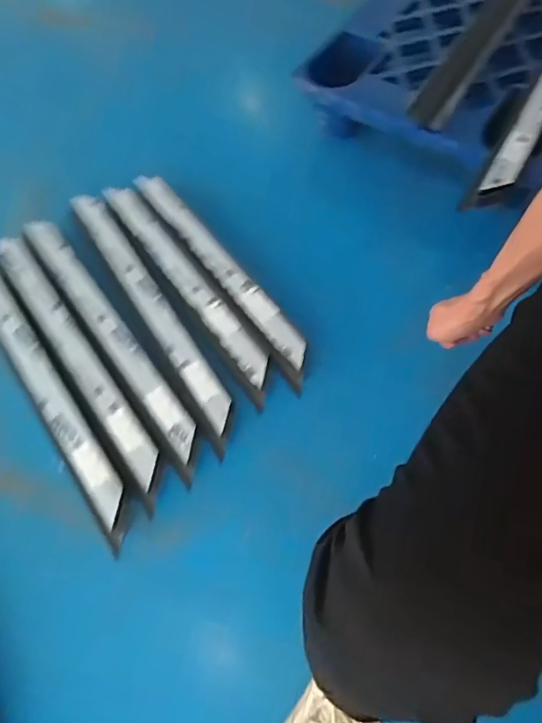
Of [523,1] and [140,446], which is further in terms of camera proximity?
[523,1]

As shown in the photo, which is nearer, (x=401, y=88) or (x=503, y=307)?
(x=503, y=307)

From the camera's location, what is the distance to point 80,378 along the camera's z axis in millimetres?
879

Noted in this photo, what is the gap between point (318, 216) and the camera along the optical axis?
3.811ft

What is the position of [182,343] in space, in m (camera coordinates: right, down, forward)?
(-0.144, -0.034, 0.877)

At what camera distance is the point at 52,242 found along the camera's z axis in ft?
3.290

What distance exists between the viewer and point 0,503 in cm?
85.8

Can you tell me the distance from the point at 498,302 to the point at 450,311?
0.067 meters

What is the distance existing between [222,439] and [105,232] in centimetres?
46.7

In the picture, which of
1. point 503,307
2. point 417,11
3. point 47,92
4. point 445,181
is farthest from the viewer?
point 47,92

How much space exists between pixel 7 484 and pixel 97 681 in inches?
12.31

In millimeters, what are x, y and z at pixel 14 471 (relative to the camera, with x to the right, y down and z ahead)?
(-399, 166, 878)

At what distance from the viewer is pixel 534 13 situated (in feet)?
3.162

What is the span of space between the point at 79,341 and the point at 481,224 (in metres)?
0.739

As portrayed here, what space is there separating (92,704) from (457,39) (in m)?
1.305

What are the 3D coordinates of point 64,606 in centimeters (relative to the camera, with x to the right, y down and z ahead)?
(-28.9, 34.2, 80.9)

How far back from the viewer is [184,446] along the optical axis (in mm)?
819

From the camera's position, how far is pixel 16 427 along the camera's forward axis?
0.907 m

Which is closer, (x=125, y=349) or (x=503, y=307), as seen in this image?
(x=503, y=307)

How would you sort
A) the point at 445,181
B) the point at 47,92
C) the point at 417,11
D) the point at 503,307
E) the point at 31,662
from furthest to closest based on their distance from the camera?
the point at 47,92 > the point at 417,11 > the point at 445,181 > the point at 31,662 > the point at 503,307

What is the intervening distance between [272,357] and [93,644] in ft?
1.579

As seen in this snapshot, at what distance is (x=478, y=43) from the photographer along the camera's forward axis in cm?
97.5

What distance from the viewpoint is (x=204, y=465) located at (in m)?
0.826
